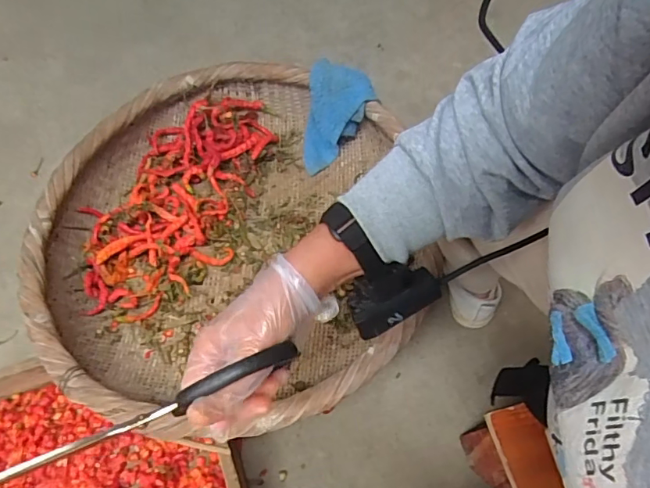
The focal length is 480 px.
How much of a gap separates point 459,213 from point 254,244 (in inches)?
15.75

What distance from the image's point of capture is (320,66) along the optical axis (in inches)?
27.91

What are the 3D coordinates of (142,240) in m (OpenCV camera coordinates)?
(-0.258, -0.005, 0.676)

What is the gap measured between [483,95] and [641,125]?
11.8cm

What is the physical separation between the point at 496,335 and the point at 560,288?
0.520 metres

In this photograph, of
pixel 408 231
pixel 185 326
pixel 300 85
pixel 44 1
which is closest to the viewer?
pixel 408 231

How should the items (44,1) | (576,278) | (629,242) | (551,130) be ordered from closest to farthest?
(629,242)
(576,278)
(551,130)
(44,1)

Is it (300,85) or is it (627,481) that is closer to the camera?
(627,481)

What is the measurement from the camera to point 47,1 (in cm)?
114.6

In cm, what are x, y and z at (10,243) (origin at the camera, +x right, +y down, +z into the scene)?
(-53.4, -0.1, 81.2)

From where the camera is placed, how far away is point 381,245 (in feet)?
1.133

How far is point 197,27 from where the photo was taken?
1.161m

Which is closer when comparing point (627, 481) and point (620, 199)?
point (627, 481)

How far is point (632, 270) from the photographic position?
0.226 meters

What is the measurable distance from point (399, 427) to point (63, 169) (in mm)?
593

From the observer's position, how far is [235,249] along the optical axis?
2.254ft

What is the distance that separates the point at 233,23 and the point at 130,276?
0.751 metres

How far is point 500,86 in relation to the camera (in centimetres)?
31.4

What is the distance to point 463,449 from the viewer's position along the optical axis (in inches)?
26.98

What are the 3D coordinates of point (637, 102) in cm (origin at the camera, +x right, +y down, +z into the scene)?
(14.1, -6.4, 21.7)

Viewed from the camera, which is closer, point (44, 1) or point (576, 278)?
point (576, 278)

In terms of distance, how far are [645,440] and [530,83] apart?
21.0 cm

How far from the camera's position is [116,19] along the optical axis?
1.114 meters
